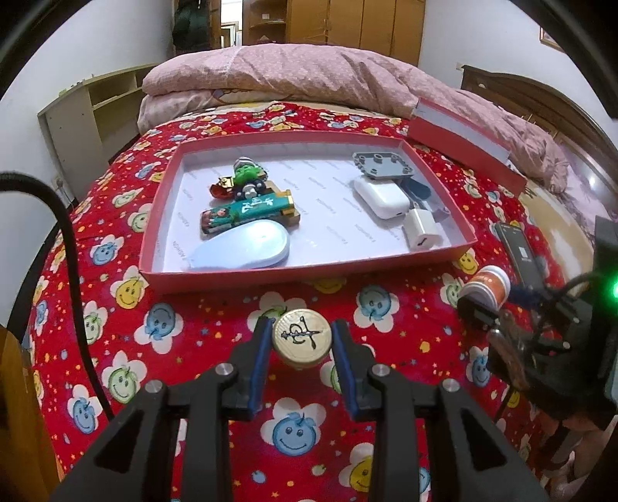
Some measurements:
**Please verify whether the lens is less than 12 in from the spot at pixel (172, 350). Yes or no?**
yes

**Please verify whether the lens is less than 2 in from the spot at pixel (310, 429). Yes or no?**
no

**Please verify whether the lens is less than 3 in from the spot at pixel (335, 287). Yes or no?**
no

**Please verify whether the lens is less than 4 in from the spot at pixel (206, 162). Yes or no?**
no

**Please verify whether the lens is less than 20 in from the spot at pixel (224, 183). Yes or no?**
yes

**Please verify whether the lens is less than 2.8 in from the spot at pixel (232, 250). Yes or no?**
no

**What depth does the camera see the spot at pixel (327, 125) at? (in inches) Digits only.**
15.5

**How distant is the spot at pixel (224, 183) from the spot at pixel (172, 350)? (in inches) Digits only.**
5.9

